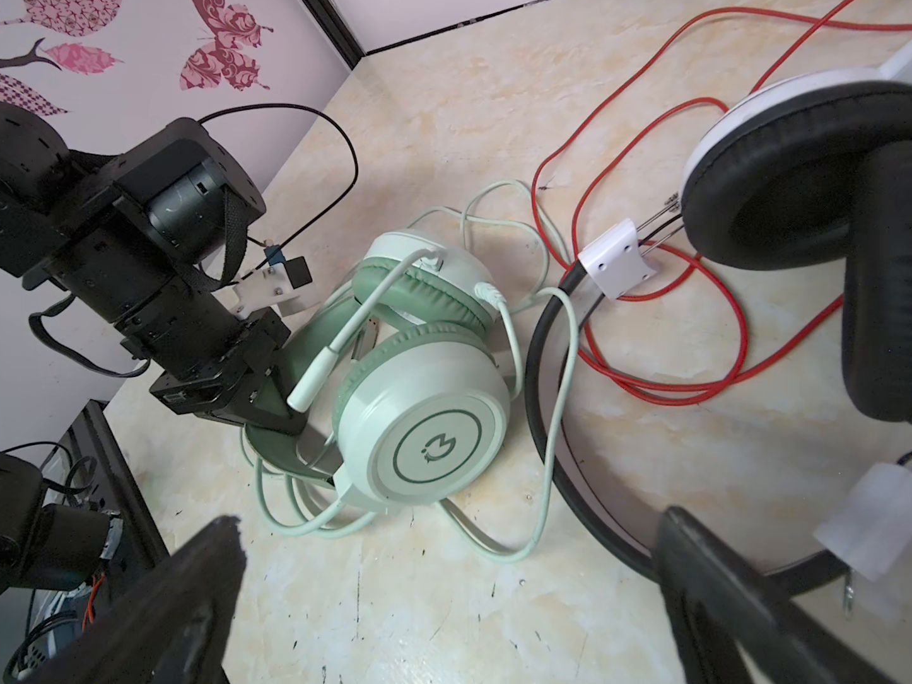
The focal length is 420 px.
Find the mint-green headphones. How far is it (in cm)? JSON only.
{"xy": [420, 411], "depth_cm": 21.1}
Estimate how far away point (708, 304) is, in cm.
24.8
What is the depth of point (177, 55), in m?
0.67
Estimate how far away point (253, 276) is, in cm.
36.6
